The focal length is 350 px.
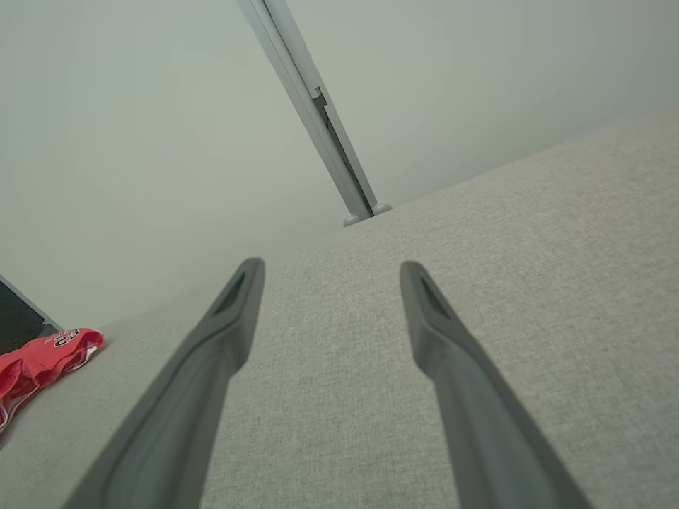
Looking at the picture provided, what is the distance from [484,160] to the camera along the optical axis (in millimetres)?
656

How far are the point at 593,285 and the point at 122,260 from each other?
0.951 m

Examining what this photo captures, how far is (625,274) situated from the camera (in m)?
0.210

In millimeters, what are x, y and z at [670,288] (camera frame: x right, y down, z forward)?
(188, 19, 191)

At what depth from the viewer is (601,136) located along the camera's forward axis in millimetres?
354

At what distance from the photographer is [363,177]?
0.696m

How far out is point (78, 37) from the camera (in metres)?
0.578

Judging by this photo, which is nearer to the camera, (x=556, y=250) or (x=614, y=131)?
(x=556, y=250)

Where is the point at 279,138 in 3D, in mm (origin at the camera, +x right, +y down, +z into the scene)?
(-116, -225, 662)

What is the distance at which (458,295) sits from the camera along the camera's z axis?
25.4 centimetres

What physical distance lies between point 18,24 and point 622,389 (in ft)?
3.083

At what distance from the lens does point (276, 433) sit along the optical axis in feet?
0.753

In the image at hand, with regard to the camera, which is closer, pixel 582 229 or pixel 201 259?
pixel 582 229

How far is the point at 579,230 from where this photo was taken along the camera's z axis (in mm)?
254

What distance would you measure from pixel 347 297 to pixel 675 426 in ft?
0.718

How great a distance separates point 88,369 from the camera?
0.447m

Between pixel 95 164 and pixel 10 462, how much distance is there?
1.887ft

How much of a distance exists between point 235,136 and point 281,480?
61.0 centimetres

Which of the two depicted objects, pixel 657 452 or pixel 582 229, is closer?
pixel 657 452

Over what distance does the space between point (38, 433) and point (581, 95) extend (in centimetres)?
91.1

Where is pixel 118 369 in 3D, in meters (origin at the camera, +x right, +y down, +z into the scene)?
(-0.259, 0.135, 0.400)

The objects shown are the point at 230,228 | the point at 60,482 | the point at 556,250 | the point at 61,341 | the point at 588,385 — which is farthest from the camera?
the point at 230,228

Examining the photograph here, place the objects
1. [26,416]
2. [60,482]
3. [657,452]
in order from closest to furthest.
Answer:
[657,452] → [60,482] → [26,416]
